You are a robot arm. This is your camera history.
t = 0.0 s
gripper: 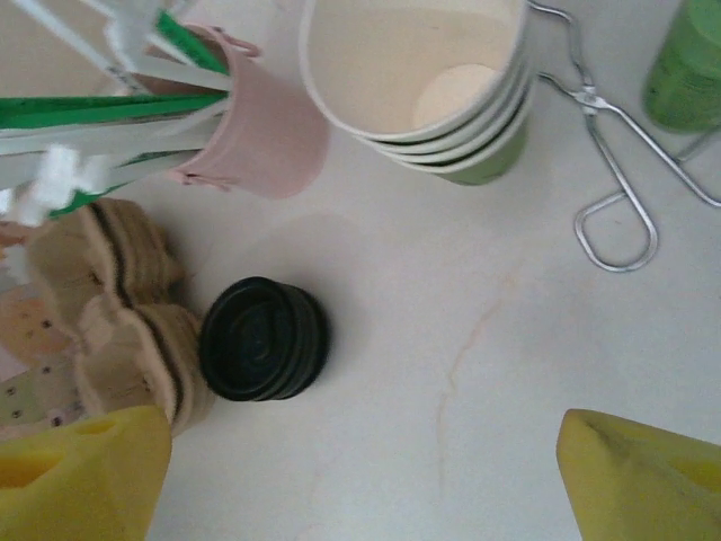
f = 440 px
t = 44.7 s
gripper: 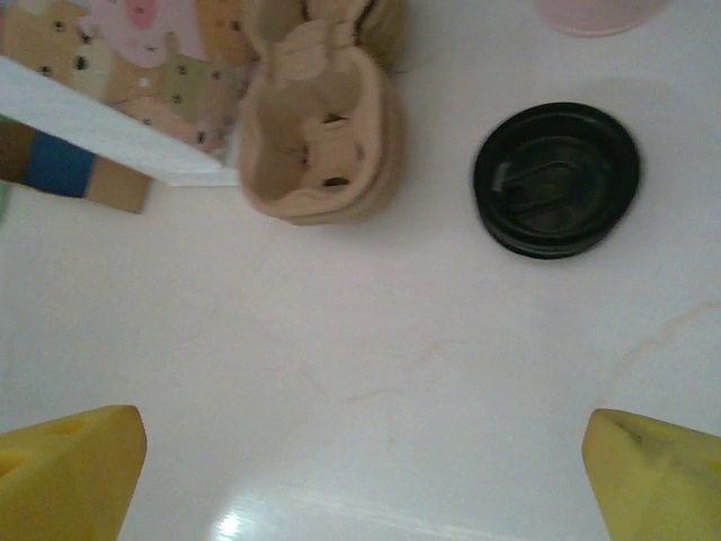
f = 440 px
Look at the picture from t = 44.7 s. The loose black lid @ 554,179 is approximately 9.3 cm in width.
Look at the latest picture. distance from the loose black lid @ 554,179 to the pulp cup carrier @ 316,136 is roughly 16.3 cm
